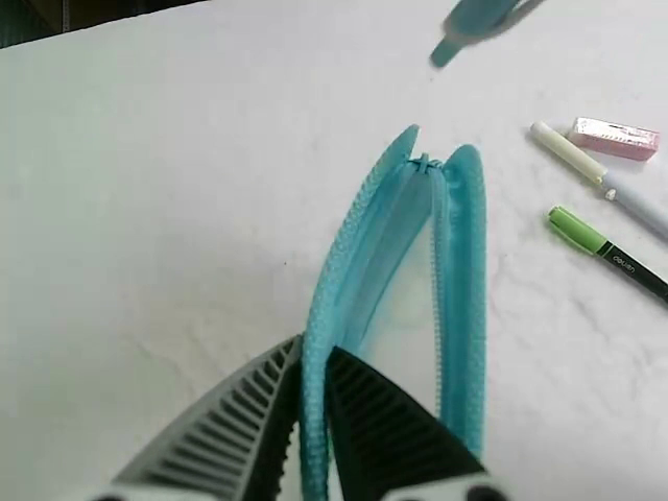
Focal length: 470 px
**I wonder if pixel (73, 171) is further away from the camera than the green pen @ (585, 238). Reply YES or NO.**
YES

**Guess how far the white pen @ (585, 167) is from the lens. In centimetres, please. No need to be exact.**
It's roughly 35 cm from the lens.

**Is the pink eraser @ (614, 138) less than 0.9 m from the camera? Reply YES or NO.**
YES

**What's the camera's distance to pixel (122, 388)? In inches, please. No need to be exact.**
About 13 in.

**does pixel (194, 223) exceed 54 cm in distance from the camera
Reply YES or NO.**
NO

